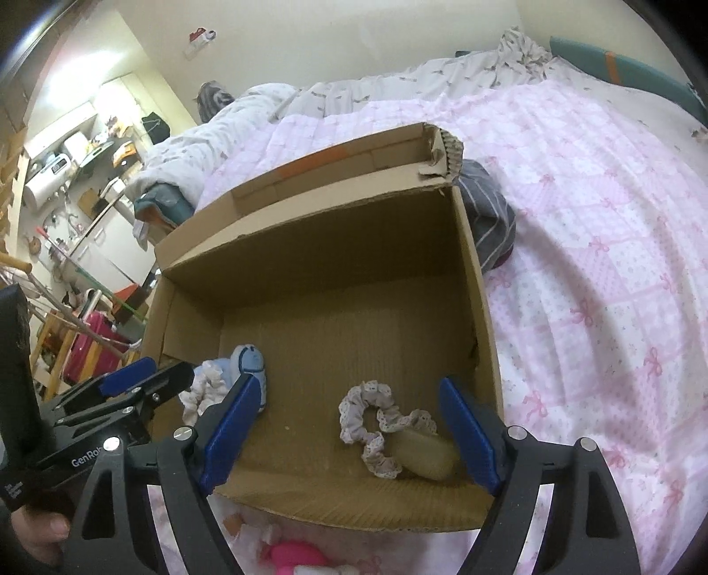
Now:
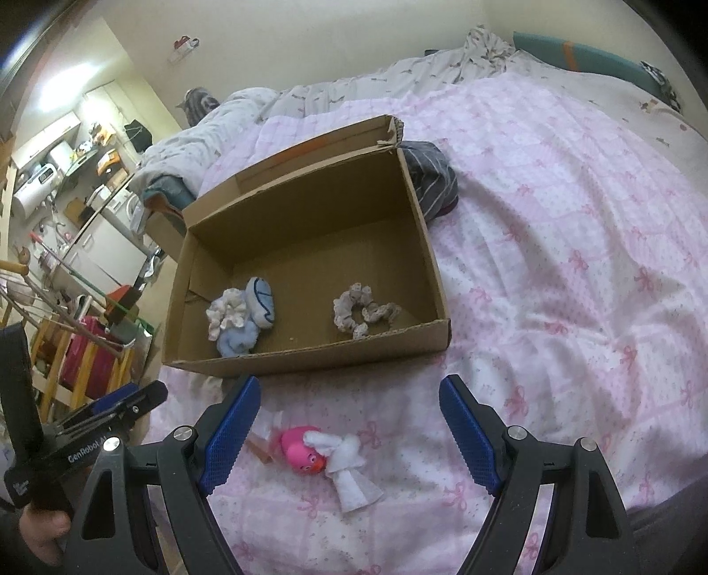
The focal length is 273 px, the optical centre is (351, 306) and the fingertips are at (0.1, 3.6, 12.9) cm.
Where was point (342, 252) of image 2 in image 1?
[358, 319]
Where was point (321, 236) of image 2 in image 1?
[333, 290]
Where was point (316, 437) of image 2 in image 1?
[307, 571]
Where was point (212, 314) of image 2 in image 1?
[186, 397]
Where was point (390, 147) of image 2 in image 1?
[440, 182]
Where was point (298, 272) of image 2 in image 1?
[299, 339]
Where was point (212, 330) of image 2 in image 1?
[187, 418]
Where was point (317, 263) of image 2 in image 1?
[325, 330]
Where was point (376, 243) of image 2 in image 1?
[406, 312]
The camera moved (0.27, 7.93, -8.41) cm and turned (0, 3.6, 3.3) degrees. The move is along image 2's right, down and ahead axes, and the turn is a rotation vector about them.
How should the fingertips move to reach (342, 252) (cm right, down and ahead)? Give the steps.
Same point in image 1: (358, 319)
Lens distortion: small
Without the rotation = (358, 319) rotated by (0, -3.6, -3.3) degrees = (342, 319)
Disparity in y = 319 - 252 = 67 px
Pixels from centre = 319 - 306 = 13 px
Depth = (focal length * move down - pixels from centre * move ahead) / disparity = (273 * 7.93 - 13 * (-8.41)) / 67 = (2164.89 - (-109.33)) / 67 = 2274.22 / 67 = 33.9 cm
Right of the camera = (x - centre x) * depth / focal length = (342 - 351) * 33.9 / 273 = -1.1 cm
Down from the camera = (y - centre y) * depth / focal length = (252 - 306) * 33.9 / 273 = -6.7 cm
Offset = (right, down, depth) - fingertips = (-1.1, -6.7, 33.9) - (0.1, 3.6, 12.9) = (-1.2, -10.3, 21.0) cm
If I closed now, would that point be between the fingertips? no
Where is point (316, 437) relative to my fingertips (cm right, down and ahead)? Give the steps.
Same point in image 1: (307, 571)
Lens distortion: too large to triangulate
Estimated depth: about 19.7 cm
Right of the camera: about -2.8 cm
Down from the camera: about 10.4 cm
Offset = (right, down, depth) - fingertips = (-2.8, 10.4, 19.7) - (0.1, 3.6, 12.9) = (-2.9, 6.8, 6.8) cm
If I closed now, would that point be between the fingertips? no
